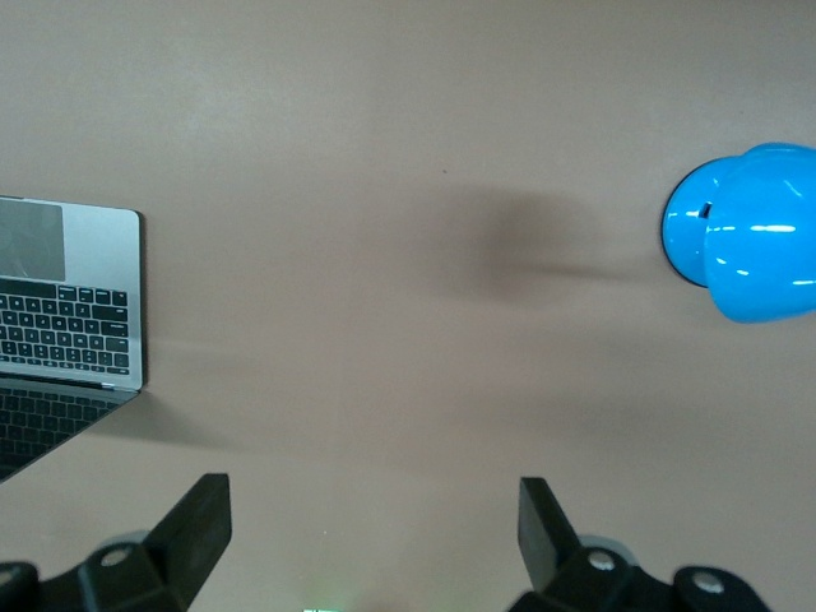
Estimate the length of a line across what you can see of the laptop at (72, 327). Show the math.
Actual span ≈ 25.0 cm
Edges: (72, 204), (72, 436)
Apparent span = 436 − 204 = 232 px
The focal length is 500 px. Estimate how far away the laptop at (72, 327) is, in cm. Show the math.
Depth = focal length × actual span ÷ apparent span = 500 × 25.0 ÷ 232 = 53.9 cm
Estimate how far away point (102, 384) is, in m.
0.58
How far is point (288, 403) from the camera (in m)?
0.59
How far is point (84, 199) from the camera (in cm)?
54.2
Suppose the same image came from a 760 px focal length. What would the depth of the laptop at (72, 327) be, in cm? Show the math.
Depth = focal length × actual span ÷ apparent span = 760 × 25.0 ÷ 232 = 81.9 cm
